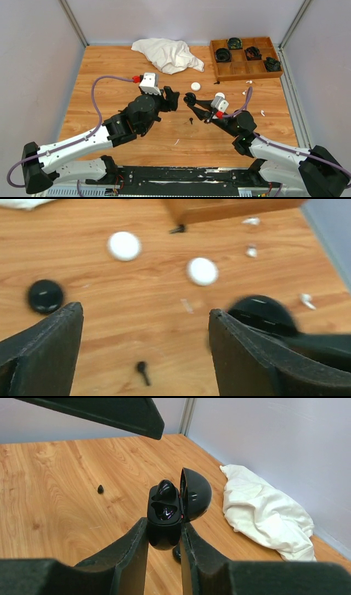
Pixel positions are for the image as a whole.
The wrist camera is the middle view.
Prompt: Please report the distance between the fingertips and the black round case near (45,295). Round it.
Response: 27 centimetres

